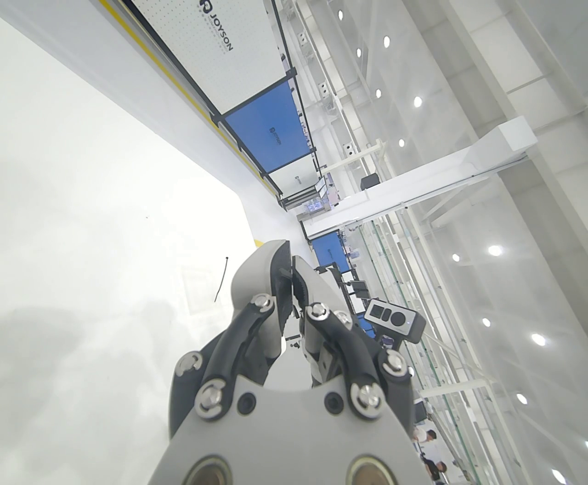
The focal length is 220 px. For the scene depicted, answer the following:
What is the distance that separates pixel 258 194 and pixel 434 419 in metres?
6.048

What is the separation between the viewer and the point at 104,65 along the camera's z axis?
1.016 meters

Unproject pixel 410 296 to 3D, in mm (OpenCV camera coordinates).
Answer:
(2910, 998, 5008)

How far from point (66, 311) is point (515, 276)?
4.304m

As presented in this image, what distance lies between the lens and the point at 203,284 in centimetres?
42.6

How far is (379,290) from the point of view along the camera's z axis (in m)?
5.243

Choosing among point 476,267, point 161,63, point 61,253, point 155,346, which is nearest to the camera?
point 61,253

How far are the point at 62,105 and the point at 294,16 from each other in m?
6.574

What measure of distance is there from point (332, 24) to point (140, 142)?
669.9 cm

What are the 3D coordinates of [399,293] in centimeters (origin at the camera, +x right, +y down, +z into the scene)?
(271.1, 96.3, 511.6)

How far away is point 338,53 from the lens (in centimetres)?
472.6

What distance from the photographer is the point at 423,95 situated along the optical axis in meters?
3.253

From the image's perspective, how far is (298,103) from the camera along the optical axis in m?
2.105

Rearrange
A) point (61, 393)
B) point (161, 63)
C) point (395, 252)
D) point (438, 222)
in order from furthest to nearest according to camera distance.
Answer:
1. point (395, 252)
2. point (438, 222)
3. point (161, 63)
4. point (61, 393)

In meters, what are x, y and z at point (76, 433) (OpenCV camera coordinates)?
(-0.199, 0.167, 0.181)

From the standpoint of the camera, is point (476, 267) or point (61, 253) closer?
point (61, 253)

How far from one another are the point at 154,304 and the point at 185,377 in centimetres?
29.3

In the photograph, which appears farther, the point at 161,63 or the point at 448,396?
the point at 448,396

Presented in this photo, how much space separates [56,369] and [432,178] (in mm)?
3640

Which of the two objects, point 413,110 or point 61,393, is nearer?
point 61,393

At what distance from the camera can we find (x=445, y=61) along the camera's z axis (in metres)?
2.740

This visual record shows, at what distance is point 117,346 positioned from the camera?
24.6cm

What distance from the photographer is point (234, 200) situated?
0.698m
